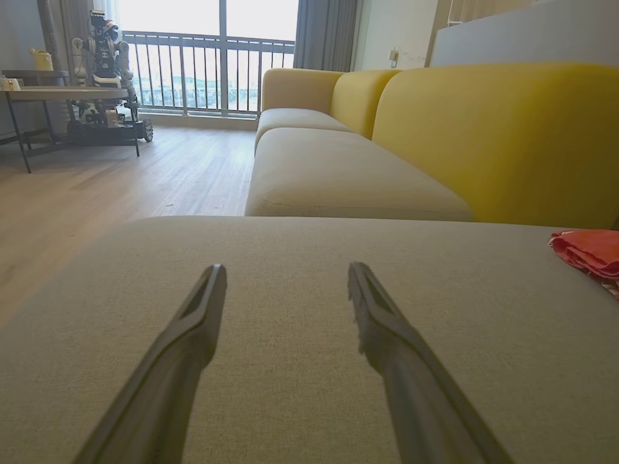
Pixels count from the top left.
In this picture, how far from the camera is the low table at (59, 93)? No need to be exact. 180 cm
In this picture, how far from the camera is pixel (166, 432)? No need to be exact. 6 cm
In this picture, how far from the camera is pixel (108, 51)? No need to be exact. 236 cm
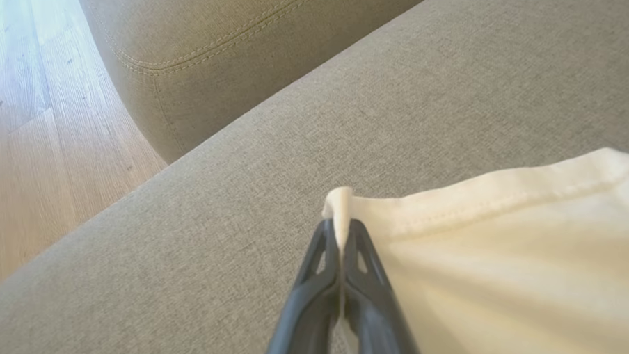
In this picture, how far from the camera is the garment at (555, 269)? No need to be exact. 11 cm
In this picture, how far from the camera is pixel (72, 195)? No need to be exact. 74 cm
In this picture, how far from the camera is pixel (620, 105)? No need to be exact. 13 cm
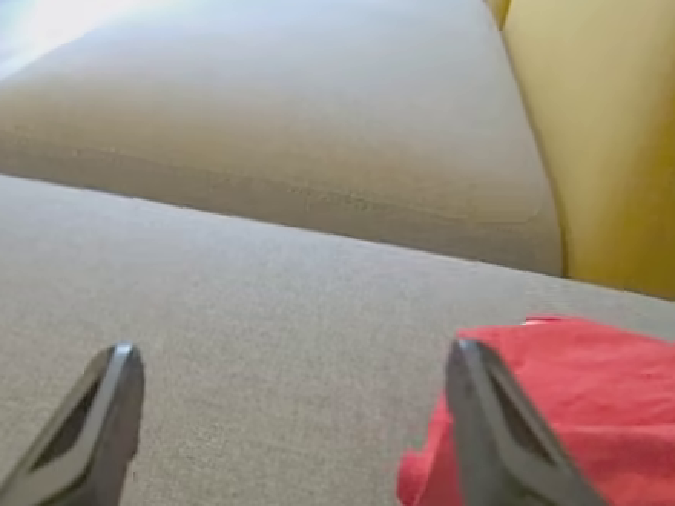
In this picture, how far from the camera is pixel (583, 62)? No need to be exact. 80 cm
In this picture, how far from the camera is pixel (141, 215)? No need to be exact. 42 cm
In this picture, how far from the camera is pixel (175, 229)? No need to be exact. 42 cm
